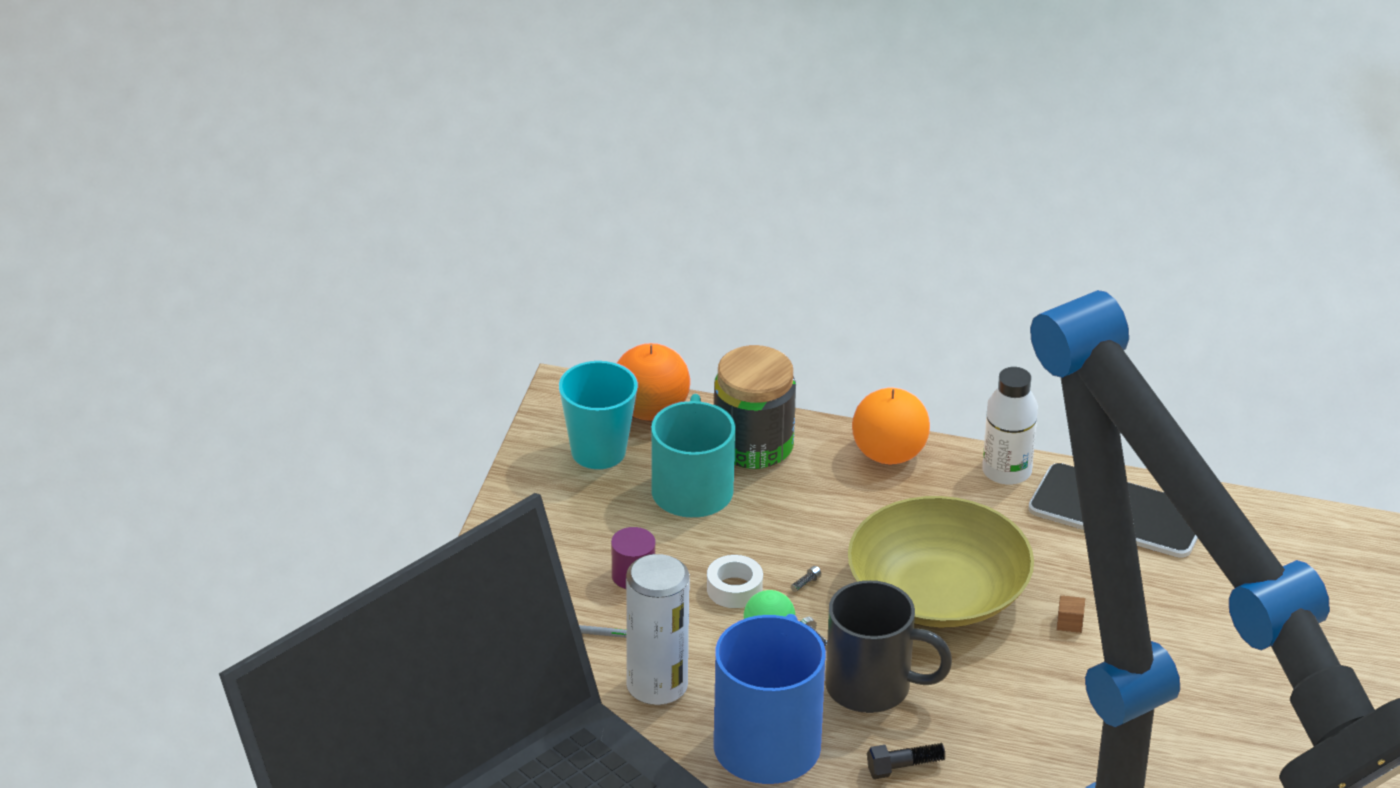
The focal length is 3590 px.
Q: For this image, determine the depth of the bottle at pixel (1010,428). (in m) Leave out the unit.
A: 3.28
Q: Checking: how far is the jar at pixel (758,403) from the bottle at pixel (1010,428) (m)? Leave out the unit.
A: 0.23
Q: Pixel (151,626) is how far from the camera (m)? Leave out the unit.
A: 4.36
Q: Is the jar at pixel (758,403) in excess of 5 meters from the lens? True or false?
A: false
